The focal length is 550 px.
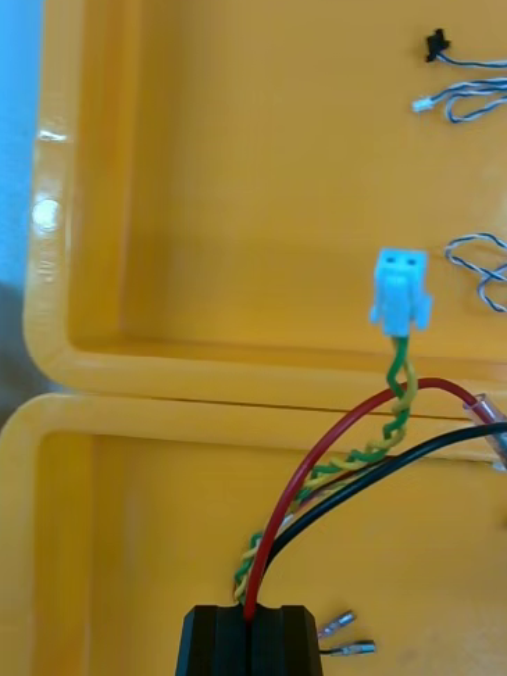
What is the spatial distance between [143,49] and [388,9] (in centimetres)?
11.8

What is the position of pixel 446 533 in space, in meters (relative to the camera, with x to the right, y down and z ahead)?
(0.096, 0.097, 0.268)

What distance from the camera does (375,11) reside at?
0.264 meters

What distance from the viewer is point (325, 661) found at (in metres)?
0.270

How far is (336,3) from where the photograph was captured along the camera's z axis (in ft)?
0.866

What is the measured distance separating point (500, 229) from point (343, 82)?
103mm

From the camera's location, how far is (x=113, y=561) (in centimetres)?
27.2

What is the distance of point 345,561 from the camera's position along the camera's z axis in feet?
0.883

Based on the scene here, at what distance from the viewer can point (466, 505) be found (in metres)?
0.268

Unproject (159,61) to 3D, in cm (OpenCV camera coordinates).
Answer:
(-4.5, -13.3, 26.7)

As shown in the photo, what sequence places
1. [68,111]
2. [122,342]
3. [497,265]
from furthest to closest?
[497,265] > [122,342] > [68,111]

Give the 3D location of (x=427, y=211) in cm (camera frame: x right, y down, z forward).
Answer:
(8.4, -6.1, 26.6)

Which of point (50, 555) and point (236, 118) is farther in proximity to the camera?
point (236, 118)

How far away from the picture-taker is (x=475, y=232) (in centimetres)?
26.6

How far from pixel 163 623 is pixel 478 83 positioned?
0.307 m

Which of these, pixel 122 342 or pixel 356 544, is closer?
pixel 122 342

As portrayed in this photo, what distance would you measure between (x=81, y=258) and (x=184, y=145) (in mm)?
89

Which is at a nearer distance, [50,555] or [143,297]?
[50,555]

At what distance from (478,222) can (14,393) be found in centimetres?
24.3

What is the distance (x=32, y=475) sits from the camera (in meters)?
0.206

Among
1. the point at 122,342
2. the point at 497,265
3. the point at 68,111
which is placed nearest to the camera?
the point at 68,111

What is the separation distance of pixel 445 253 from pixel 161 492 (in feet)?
0.596

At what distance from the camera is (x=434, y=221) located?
26.6 centimetres
